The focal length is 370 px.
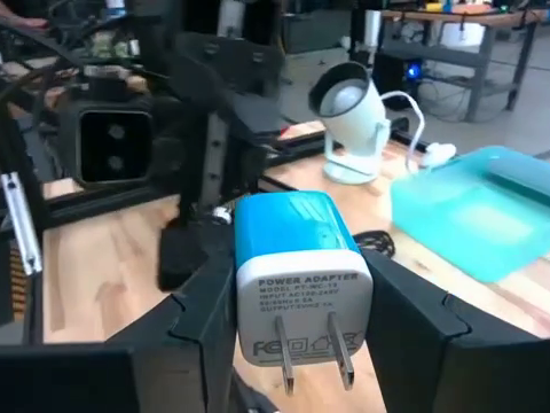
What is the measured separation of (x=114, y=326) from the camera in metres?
0.42

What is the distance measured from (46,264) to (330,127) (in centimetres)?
48.5

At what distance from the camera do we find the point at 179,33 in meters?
0.18

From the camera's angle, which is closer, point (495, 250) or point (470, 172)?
point (495, 250)

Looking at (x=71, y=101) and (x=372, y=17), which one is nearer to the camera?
(x=71, y=101)

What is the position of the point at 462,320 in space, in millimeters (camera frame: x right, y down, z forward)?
(33, 20, 65)

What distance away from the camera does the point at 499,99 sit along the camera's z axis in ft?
11.77

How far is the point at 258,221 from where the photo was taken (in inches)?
3.59

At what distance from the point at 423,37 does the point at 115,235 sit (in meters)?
3.81

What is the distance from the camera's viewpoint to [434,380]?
0.210 feet

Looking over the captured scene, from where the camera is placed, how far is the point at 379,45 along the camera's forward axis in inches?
147.74

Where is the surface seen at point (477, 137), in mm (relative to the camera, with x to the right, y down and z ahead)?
(1588, -545, 2949)

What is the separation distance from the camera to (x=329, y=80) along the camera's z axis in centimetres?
63.9

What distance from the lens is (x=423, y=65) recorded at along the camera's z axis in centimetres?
353.8

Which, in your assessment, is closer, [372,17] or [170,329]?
[170,329]

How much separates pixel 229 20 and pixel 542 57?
6.21 meters

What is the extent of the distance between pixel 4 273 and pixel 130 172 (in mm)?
1985
